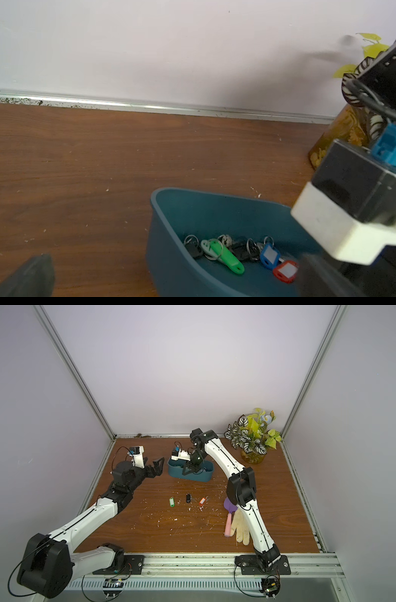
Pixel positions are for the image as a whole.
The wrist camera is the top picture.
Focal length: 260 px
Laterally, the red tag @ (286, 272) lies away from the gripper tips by 14.0 cm right.
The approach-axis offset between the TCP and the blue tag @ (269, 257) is 14.6 cm.
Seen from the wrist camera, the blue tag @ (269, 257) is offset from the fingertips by 12.4 cm right.
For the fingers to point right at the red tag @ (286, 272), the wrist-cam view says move down.
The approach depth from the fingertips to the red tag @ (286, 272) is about 13.0 cm.
